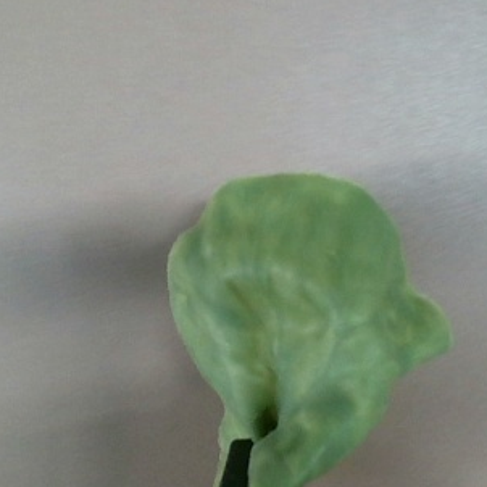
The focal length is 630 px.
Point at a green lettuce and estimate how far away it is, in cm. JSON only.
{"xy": [300, 318], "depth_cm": 15.2}
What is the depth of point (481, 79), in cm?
18.8
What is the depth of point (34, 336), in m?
0.202
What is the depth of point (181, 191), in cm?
19.5
